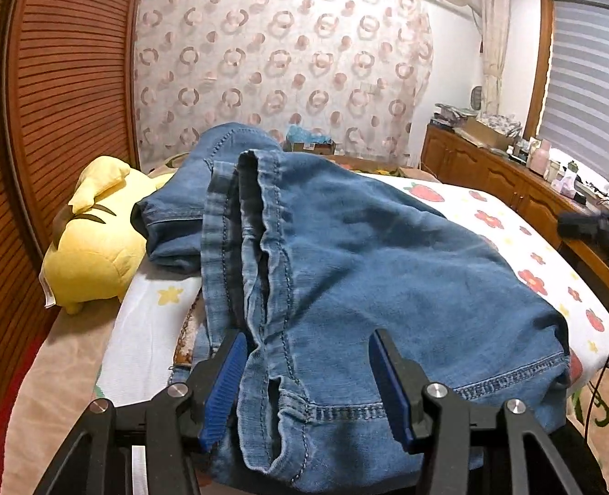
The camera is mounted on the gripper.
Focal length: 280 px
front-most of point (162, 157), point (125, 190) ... point (125, 190)
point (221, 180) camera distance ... 0.2 m
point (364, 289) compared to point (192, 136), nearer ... point (364, 289)
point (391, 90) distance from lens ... 1.9 m
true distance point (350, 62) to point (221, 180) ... 2.1 m
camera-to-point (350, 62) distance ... 1.8 m
